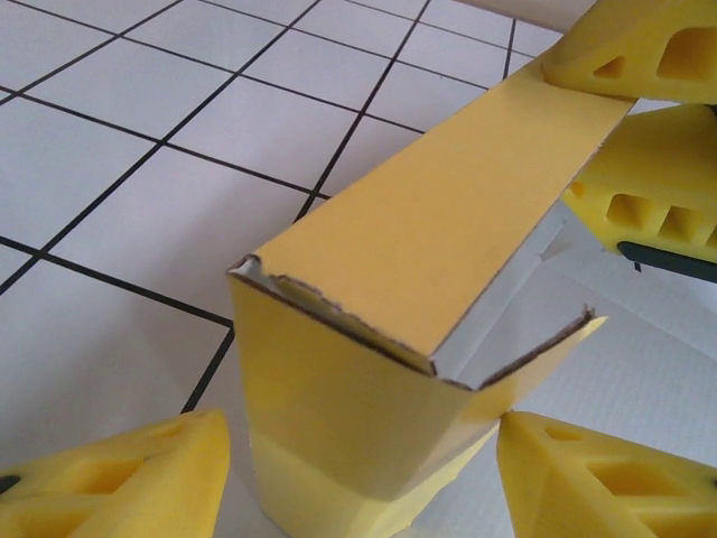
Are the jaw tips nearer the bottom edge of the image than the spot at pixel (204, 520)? No.
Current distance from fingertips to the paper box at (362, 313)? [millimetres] The paper box at (362, 313) is 48 millimetres away.
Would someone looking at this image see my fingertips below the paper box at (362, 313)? Yes.
